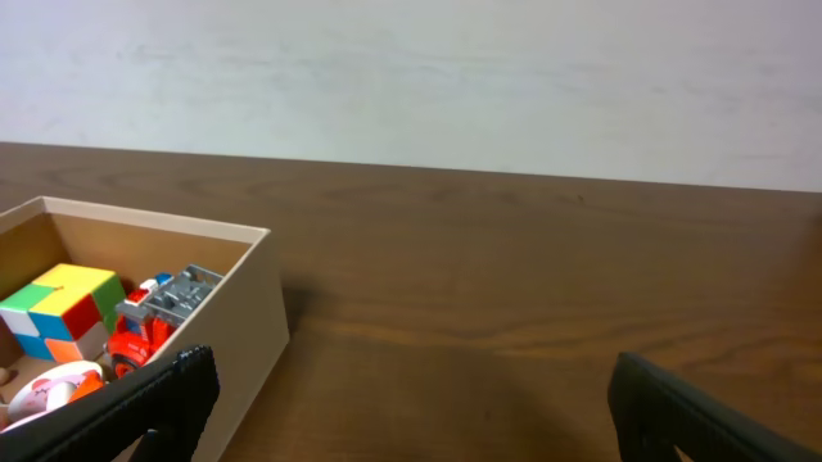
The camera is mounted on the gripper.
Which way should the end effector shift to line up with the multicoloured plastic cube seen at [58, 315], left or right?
left
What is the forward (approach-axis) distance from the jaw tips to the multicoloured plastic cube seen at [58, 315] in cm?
14.8
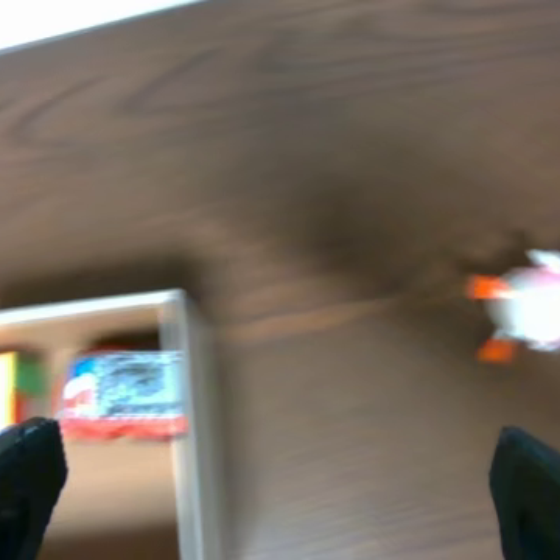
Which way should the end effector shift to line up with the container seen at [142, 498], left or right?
left
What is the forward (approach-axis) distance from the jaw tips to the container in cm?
18.5
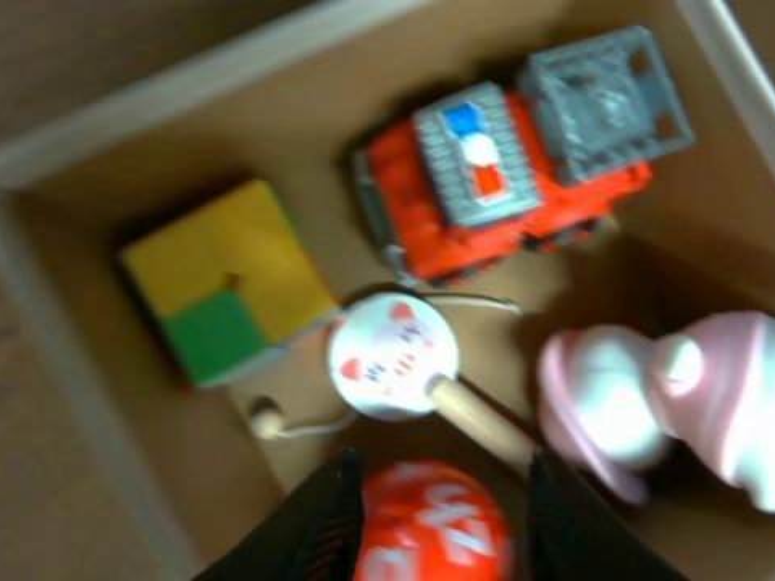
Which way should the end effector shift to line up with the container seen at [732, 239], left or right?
right
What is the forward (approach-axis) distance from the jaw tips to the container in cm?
8.7
